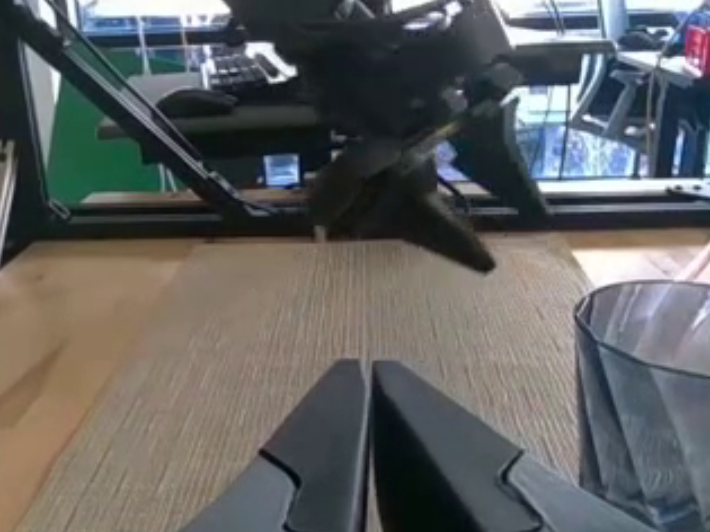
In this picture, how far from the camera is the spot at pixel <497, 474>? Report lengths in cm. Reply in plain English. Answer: 7.1cm or so.
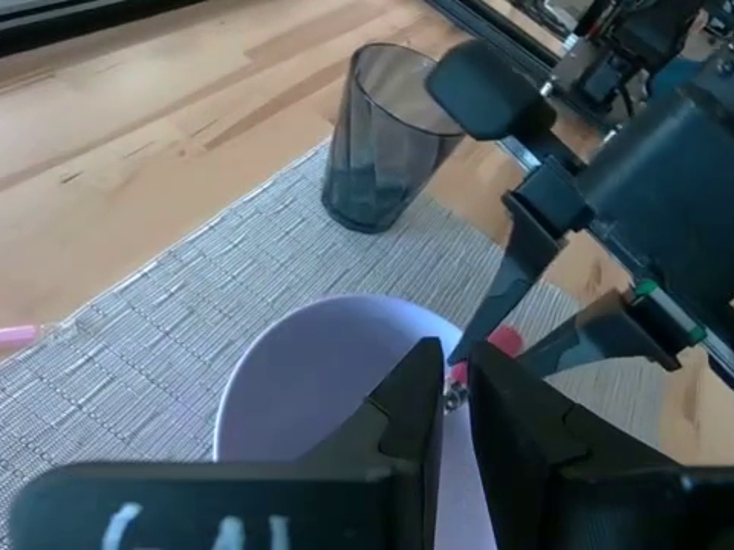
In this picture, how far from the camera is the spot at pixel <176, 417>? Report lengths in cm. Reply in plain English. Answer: 27.6cm or so.
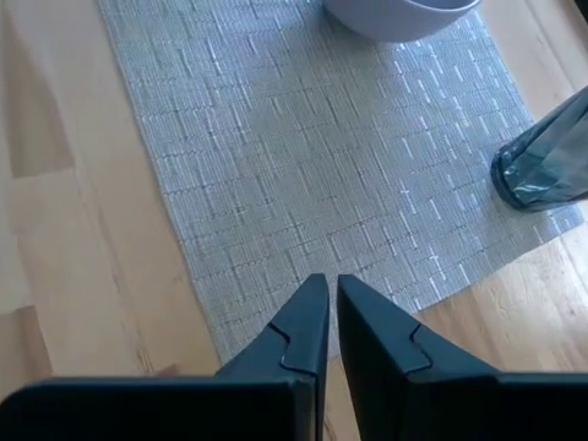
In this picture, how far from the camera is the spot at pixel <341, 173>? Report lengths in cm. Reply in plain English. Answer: 29.7cm or so.
